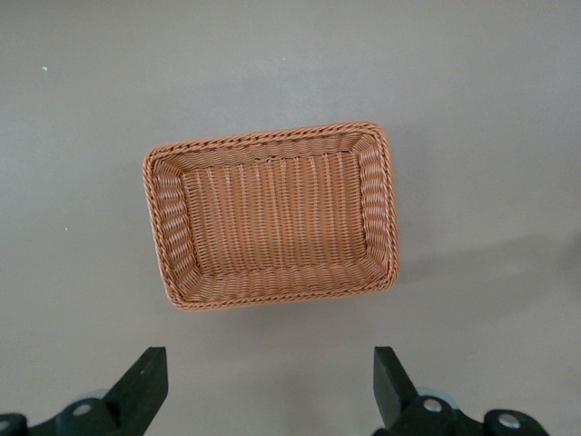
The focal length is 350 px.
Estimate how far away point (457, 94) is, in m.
0.524
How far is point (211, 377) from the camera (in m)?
0.598
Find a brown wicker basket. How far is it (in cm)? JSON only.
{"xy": [267, 217], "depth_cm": 55.2}
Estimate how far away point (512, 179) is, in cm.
54.4
